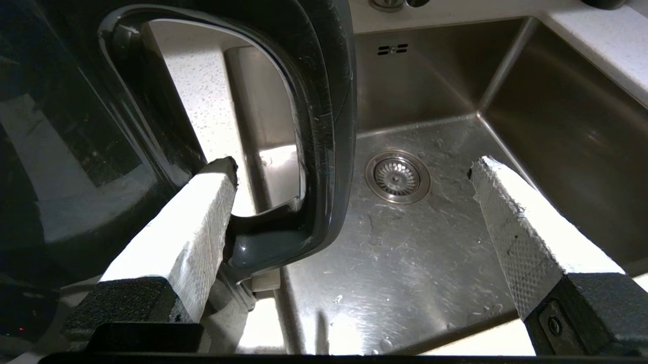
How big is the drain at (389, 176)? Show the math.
Real size ≈ 11.8 cm
Endpoints: (365, 176), (429, 176)
Apparent size = 429 − 365 = 64 px
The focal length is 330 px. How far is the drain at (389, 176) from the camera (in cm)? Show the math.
Depth = focal length × real size / apparent size = 330 × 11.8 / 64 = 60.8 cm
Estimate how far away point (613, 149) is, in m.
0.464
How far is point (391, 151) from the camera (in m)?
0.629
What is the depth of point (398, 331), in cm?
45.2
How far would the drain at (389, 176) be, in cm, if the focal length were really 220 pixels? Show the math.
Depth = focal length × real size / apparent size = 220 × 11.8 / 64 = 40.6 cm
